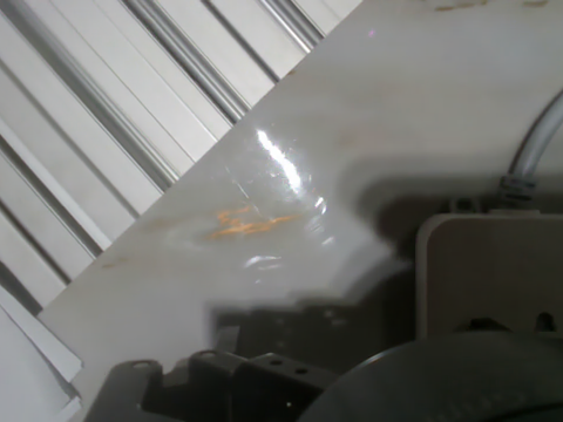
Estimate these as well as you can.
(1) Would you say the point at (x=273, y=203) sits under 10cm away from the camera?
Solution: No
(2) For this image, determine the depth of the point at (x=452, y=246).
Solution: Approximately 21.3cm
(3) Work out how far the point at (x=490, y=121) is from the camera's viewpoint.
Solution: Approximately 23.2cm
